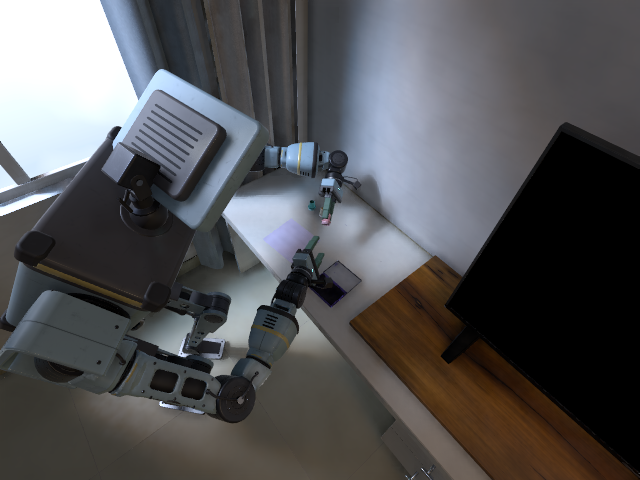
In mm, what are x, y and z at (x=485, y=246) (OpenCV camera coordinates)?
(401, 16, 844)

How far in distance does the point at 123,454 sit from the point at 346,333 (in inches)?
40.20

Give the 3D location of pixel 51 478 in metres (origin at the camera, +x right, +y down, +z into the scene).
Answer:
(-0.989, 0.878, 1.282)

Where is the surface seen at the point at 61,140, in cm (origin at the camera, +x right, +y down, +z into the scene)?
(-86.8, -33.4, 116.9)

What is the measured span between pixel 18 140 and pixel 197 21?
0.679 meters

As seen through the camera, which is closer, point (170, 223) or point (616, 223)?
point (616, 223)

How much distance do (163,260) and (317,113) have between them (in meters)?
0.969

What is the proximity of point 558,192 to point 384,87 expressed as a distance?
627 mm

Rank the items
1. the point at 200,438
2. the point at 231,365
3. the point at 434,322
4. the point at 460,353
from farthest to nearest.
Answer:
the point at 231,365 > the point at 200,438 > the point at 434,322 > the point at 460,353

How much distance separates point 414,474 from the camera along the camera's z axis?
46.23 inches

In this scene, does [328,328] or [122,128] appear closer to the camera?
[122,128]

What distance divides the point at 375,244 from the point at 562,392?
698 mm

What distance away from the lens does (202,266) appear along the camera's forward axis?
6.185 ft

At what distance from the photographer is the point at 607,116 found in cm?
67.5

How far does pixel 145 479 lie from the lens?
1289 mm

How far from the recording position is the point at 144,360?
67.2cm

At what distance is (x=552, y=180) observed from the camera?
645 millimetres

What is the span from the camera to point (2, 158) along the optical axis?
1081 mm

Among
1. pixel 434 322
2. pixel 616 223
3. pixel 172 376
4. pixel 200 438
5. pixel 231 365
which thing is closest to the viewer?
pixel 616 223

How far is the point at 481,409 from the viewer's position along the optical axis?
3.093ft

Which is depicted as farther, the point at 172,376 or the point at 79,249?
the point at 172,376

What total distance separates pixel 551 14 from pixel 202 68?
0.940m

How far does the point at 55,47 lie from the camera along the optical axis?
39.77 inches
